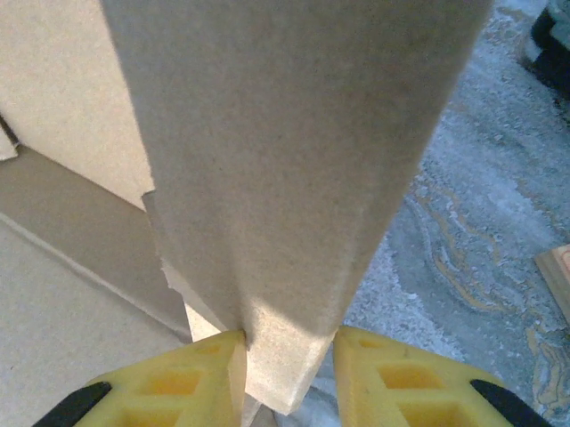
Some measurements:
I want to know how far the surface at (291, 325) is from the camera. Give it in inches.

3.1 in

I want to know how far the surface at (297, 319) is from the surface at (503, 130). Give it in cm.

15.0 cm

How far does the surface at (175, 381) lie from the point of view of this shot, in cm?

7.2 cm

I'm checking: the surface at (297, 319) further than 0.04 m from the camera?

Yes

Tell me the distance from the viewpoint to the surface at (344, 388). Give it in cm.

8.0 cm

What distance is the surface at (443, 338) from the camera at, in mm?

141 mm

